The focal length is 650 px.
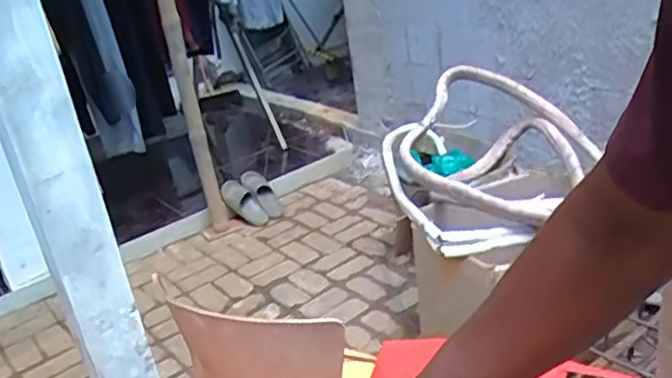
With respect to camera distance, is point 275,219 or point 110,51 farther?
point 275,219

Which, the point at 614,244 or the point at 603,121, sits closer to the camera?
the point at 614,244

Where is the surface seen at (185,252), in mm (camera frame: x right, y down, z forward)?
(-608, 257, 2629)

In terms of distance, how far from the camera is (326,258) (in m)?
2.475

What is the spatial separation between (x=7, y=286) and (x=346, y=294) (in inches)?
50.03

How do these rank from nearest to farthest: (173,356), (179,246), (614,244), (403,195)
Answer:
1. (614,244)
2. (403,195)
3. (173,356)
4. (179,246)

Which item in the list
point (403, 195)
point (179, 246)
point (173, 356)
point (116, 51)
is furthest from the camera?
point (179, 246)

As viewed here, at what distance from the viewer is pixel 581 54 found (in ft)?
7.443

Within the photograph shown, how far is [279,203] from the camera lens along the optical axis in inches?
112.56

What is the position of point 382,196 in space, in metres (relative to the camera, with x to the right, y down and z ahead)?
(0.204, 0.032, 2.861)

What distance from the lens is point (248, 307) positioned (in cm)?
228.5

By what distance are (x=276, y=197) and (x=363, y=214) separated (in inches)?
15.62

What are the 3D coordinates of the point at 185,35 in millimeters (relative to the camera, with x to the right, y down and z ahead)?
(-585, -594, 2529)

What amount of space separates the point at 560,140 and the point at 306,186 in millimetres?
1310

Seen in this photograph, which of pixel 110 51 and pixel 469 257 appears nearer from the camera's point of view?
pixel 469 257

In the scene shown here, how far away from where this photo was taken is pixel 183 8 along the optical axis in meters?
2.389

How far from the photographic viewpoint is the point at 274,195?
9.423 ft

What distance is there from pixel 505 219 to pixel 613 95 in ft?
3.000

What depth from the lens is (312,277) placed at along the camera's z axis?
2.354 metres

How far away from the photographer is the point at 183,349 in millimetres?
2122

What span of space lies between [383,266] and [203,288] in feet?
2.197

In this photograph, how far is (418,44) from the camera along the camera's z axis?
9.232ft

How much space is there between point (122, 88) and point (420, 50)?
124.9cm
